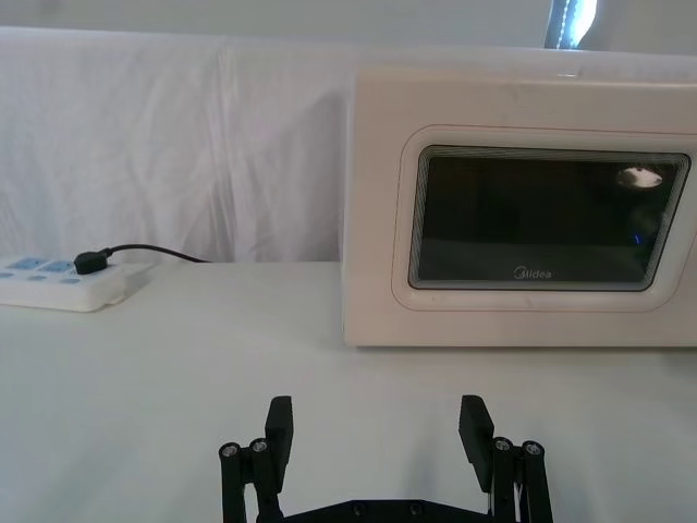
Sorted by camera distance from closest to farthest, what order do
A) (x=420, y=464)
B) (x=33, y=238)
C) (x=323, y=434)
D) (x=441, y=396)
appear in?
(x=420, y=464), (x=323, y=434), (x=441, y=396), (x=33, y=238)

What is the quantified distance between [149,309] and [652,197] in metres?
0.509

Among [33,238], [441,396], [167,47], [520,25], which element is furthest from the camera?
[520,25]

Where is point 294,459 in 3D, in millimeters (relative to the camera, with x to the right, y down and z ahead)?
(-39, 134, 292)

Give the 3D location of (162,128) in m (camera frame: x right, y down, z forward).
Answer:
(-0.268, -0.190, 0.609)

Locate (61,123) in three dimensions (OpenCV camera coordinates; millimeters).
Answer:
(-404, -192, 595)

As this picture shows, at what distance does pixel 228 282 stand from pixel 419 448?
1.132 ft

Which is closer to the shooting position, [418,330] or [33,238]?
[418,330]

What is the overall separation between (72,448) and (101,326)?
0.577 ft

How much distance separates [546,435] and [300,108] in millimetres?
510

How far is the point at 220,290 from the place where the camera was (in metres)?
0.536

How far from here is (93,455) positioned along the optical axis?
0.952 ft

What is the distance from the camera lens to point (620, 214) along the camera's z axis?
1.211 ft

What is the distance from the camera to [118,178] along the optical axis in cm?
62.7

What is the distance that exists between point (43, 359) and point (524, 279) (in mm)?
444

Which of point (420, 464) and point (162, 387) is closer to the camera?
point (420, 464)

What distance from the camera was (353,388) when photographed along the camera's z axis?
363mm

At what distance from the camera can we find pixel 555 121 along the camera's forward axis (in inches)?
12.95

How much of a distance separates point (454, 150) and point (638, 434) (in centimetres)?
25.4

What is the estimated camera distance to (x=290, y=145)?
0.635m

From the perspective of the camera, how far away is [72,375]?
37.1 cm

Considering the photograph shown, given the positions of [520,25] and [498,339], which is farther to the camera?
[520,25]

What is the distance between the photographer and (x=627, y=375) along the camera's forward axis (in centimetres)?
38.6
